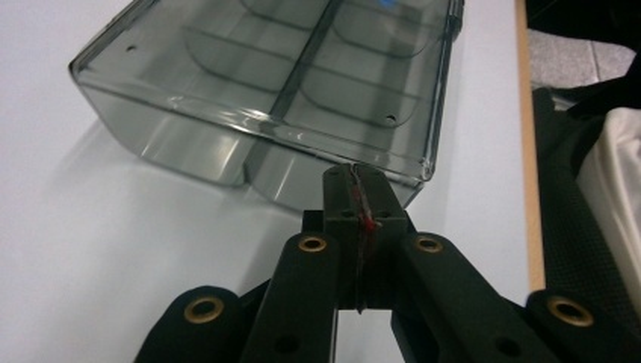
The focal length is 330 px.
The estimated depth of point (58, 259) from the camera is 12 cm.
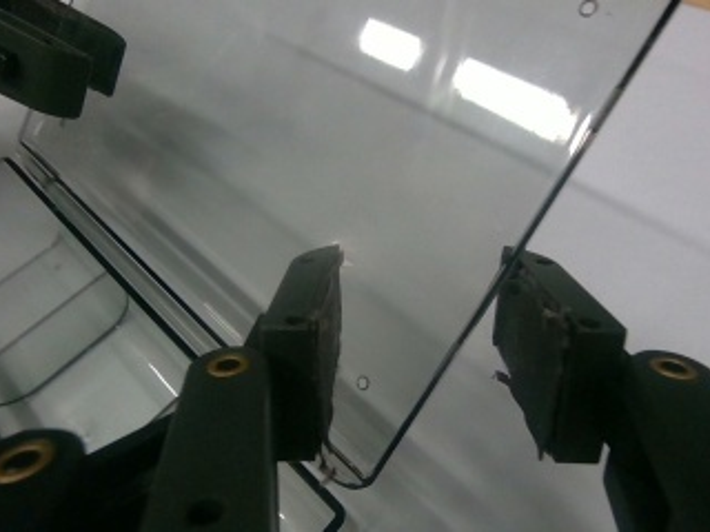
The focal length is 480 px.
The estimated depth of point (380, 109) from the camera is 24 cm.
